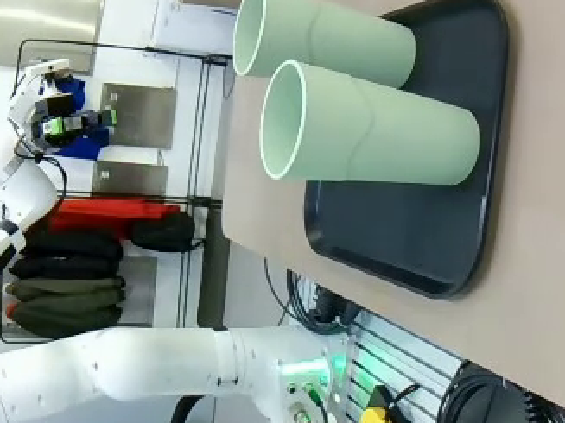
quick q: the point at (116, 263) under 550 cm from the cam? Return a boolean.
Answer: True
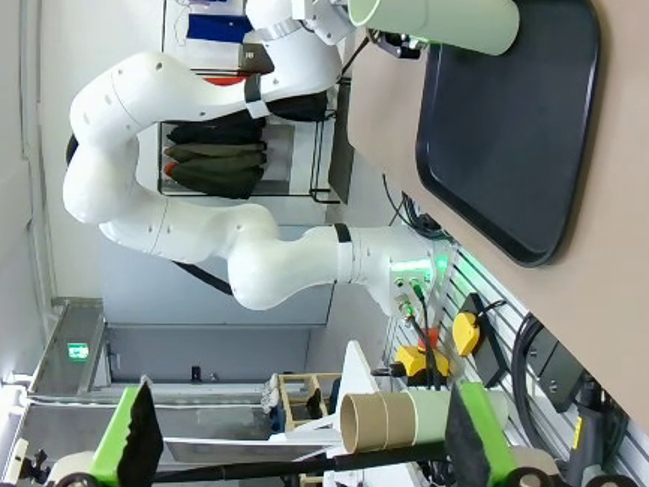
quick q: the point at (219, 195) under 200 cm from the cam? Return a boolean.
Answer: False
